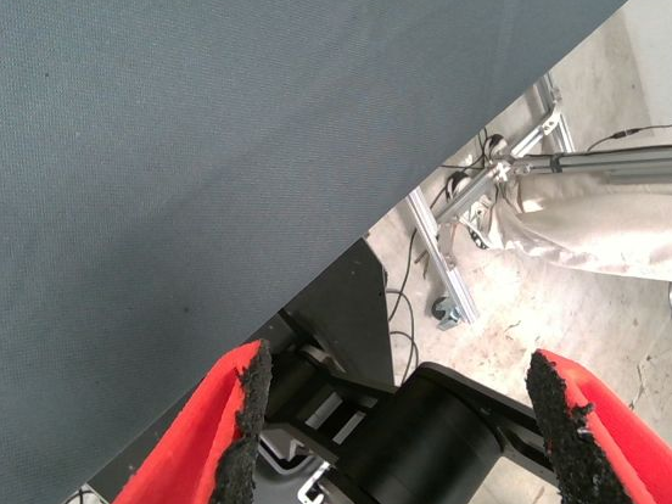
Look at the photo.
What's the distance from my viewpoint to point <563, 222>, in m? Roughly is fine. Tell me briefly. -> Depth: 1.31 m.
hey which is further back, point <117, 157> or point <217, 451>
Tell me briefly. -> point <117, 157>
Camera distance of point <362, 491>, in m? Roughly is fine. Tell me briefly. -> Looks like 0.44 m.
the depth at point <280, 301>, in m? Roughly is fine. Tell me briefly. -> Looks like 0.21 m.
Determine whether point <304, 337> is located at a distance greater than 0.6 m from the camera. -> Yep.
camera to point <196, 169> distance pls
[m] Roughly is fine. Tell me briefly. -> About 0.18 m from the camera.
